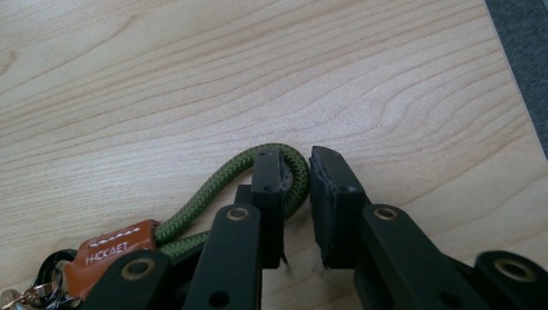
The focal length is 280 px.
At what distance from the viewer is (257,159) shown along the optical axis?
8.5cm

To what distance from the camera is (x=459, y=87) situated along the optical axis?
0.361 feet

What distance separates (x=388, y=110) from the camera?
112mm

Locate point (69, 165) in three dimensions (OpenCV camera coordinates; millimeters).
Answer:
(-93, 5, 127)

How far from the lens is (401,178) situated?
0.11m

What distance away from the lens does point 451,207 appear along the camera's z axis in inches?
4.10

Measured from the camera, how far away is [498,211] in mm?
102

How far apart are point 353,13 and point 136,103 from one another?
104mm

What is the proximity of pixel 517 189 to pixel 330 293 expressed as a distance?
0.08m

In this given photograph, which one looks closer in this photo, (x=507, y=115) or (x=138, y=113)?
(x=507, y=115)

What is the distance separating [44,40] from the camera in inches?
5.47

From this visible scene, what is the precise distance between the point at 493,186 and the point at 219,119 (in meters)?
0.11

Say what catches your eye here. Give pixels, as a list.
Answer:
- brown leather tag (118, 252)

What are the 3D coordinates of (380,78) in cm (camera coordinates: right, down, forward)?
(4.4, -3.1, 11.5)

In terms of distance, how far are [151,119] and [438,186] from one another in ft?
0.40

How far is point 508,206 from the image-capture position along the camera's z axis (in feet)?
0.33

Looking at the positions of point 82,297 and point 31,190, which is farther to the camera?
point 31,190
